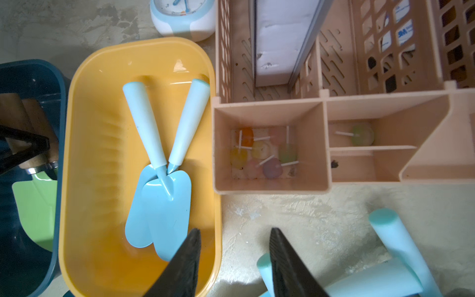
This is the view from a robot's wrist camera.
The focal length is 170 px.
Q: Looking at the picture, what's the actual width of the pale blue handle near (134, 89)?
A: 0.9 inches
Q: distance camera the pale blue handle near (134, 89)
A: 8.0 inches
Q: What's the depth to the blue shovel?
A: 8.1 inches
